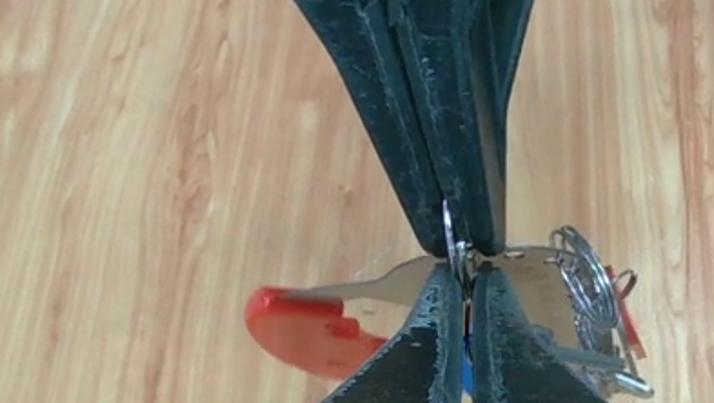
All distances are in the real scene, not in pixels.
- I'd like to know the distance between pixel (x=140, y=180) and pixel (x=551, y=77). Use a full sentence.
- A string stretched from pixel (x=140, y=180) to pixel (x=551, y=77) would measure 269 millimeters.
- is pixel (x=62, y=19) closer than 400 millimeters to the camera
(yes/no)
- no
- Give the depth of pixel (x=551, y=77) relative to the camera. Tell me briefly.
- Pixel (x=551, y=77) is at a depth of 455 millimeters.
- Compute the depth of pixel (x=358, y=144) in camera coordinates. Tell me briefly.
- The depth at pixel (x=358, y=144) is 484 millimeters.
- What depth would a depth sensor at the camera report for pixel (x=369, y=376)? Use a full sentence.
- The distance from the camera to pixel (x=369, y=376) comes out to 93 millimeters.
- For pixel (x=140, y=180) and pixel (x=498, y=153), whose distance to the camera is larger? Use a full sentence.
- Of pixel (x=140, y=180) and pixel (x=498, y=153), the more distant from the viewpoint is pixel (x=140, y=180).
